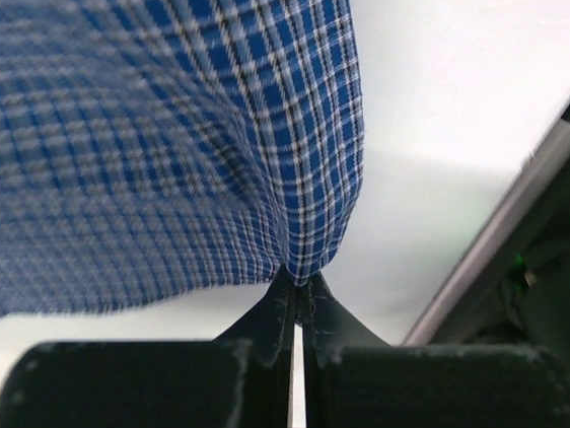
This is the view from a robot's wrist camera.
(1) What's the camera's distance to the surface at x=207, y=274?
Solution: 18.5 cm.
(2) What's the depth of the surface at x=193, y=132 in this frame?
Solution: 13.3 cm.
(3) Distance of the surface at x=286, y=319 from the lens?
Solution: 9.1 cm.
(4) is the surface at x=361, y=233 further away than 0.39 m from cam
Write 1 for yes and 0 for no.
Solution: 0
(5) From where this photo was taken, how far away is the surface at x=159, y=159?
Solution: 14.4 cm.
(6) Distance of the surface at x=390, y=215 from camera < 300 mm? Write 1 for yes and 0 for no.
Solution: 1
